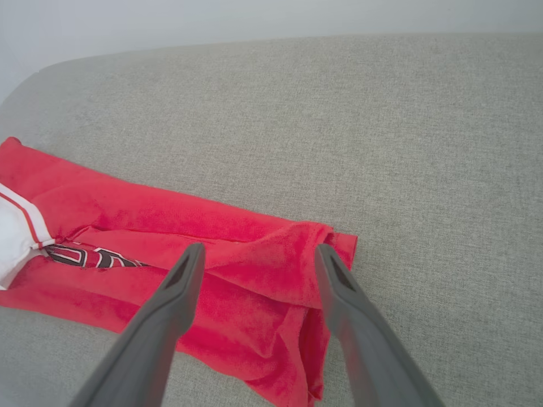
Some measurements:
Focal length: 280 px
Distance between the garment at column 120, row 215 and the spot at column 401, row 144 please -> The straight-line distance between the garment at column 120, row 215 and the spot at column 401, row 144 is 26.3 cm.
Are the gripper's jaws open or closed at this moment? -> They are open.
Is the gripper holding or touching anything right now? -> It doesn't appear to be holding anything; there is a gap between its fingers.
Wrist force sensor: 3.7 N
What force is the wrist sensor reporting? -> 3.7 N
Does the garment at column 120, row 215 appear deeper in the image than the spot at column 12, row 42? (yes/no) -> no
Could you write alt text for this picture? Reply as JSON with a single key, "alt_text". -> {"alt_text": "A red piece of fabric with white and black details lying on a grey textured surface, seen from a robot's camera."}
